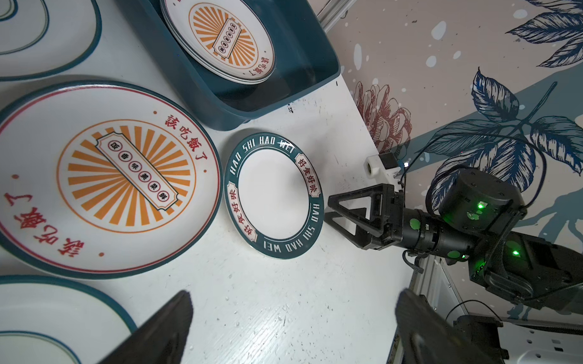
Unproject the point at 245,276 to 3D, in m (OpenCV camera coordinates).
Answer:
(-0.057, 0.109, 0.268)

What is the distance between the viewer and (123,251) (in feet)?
0.64

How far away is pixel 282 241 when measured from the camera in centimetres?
30.7

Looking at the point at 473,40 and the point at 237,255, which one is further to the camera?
the point at 473,40

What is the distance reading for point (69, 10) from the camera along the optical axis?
0.22m

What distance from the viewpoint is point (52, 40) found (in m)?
0.20

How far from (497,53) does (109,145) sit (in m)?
0.70

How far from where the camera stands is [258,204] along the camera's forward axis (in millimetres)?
312

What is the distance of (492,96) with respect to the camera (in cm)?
47.8

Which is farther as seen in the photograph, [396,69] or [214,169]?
[396,69]

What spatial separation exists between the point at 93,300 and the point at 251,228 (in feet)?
0.50

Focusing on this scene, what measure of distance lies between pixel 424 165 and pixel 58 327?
2.434ft

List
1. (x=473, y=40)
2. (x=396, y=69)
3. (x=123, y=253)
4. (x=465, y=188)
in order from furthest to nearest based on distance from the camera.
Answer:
(x=396, y=69) > (x=473, y=40) > (x=465, y=188) > (x=123, y=253)

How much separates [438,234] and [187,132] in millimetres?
355

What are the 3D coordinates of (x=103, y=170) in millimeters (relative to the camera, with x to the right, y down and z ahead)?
(-178, -10, 203)

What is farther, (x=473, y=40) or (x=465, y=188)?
(x=473, y=40)

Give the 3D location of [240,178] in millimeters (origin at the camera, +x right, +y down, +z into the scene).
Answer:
(-70, -5, 299)

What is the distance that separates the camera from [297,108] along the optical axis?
43.6cm

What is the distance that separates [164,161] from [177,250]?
9.3 cm

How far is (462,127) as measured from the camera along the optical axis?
533 millimetres

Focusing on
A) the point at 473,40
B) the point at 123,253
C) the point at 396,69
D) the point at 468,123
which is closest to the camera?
the point at 123,253

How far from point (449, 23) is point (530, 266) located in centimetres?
49.8

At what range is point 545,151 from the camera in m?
0.46
